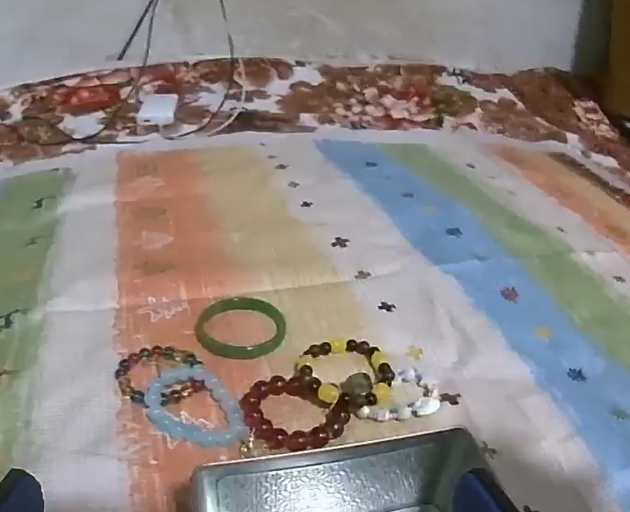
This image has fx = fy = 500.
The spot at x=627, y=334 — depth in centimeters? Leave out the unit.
44.7
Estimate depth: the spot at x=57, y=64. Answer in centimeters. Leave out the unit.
96.2
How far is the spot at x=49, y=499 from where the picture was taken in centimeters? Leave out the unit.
24.2
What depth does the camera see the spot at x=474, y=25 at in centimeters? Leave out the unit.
120.8
